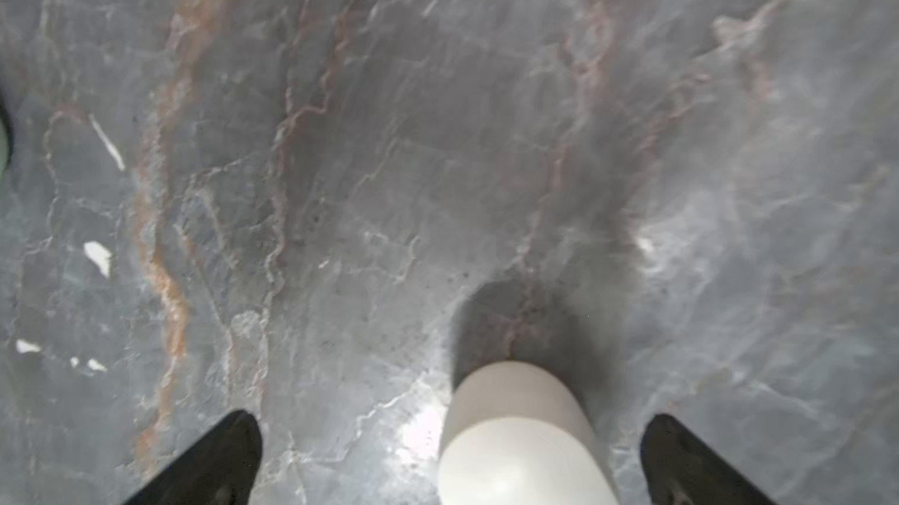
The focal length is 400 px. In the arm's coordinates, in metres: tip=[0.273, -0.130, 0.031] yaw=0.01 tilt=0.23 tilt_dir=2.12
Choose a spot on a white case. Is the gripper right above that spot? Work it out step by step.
White case: pixel (529, 462)
Going straight down, the gripper lands at: (452, 412)
Error right in the picture ≈ 0.020 m
Error up in the picture ≈ -0.006 m
Picture right, in the arm's axes = (cos(yaw), sin(yaw)) = (cos(0.01), sin(0.01)) = (1.000, 0.010)
Picture up, in the arm's axes = (-sin(yaw), cos(yaw)) = (-0.010, 1.000)
Move = error right × picture right + error up × picture up = 0.020 × (1.000, 0.010) + (-0.006) × (-0.010, 1.000) = (0.020, -0.006) m
New position = tip + move = (0.273, -0.130) + (0.020, -0.006) = (0.293, -0.136) m
Distance to move = √(0.020² + (-0.006)²) = 0.021 m
Lined up (within 0.02 m)? 0.021 ≥ 0.02, so no
